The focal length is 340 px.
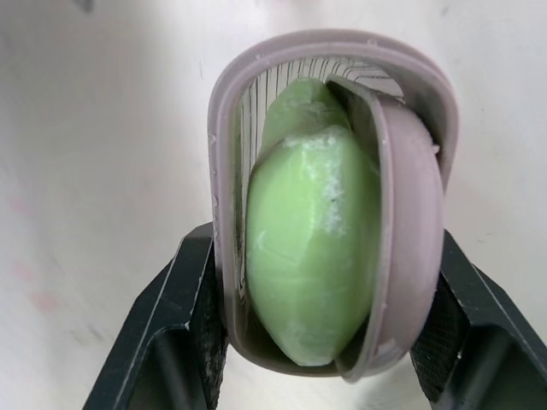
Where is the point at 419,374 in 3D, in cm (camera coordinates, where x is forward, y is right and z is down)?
(7.2, 3.1, 3.7)

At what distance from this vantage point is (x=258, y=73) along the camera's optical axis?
0.06 metres

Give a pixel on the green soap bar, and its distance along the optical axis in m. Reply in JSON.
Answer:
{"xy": [311, 248], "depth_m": 0.055}

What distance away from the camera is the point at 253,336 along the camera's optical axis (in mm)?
71

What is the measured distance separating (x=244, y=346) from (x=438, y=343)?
0.127 feet

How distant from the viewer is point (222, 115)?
61mm

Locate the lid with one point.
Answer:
(410,231)

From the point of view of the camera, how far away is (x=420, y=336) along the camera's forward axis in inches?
2.73

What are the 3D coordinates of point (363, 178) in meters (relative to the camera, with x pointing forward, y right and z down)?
(0.057, 0.015, -0.005)

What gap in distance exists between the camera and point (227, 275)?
67 millimetres

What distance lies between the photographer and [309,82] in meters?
0.07

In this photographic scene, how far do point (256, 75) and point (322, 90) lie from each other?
0.054 ft

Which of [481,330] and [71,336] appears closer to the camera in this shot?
[481,330]

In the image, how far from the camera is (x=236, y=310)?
69 millimetres

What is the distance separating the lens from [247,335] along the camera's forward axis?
2.78 inches

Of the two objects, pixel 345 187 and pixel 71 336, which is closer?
pixel 345 187

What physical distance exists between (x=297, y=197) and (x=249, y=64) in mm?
27

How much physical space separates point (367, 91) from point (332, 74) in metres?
0.02
